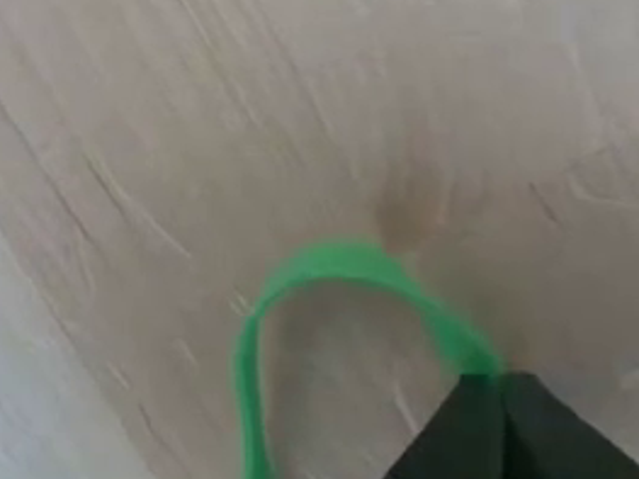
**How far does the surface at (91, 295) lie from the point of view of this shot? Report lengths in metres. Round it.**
Close to 0.11m.

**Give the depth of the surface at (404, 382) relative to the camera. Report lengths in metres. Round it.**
Approximately 0.10m.

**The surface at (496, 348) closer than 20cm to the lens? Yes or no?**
yes

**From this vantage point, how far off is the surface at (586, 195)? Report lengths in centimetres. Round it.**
9cm or so.

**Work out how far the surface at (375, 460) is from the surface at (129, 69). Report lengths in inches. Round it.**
I'd say 2in.

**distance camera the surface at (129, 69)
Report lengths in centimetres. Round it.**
It's roughly 10cm from the lens.

